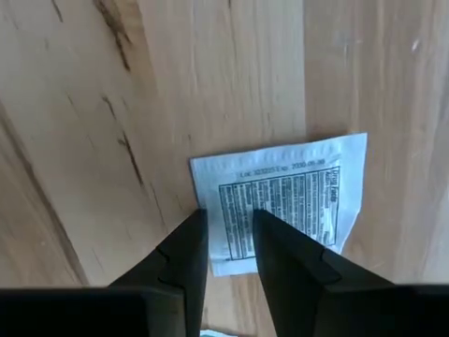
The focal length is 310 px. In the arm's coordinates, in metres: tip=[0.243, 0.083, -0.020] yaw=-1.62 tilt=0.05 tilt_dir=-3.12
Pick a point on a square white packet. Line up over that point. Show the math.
Square white packet: pixel (289, 202)
Where the gripper would land: (234, 216)
Gap right in the image ≈ 0.020 m
Gap up in the image ≈ 0.006 m
Image right, in the arm's axes = (cos(yaw), sin(yaw)) = (cos(-1.62), sin(-1.62)) = (-0.049, -0.999)
Image up, in the arm's axes = (-sin(yaw), cos(yaw)) = (0.999, -0.049)
Move = gap right · image right + gap up · image up = 0.020 · (-0.049, -0.999) + 0.006 · (0.999, -0.049) = (0.005, -0.020) m
Goal = tip + move = (0.243, 0.083) + (0.005, -0.020) = (0.248, 0.063) m
Distance to move = √(0.005² + (-0.020)²) = 0.021 m
Already lined up (within 0.02 m)? 0.021 ≥ 0.02, so no
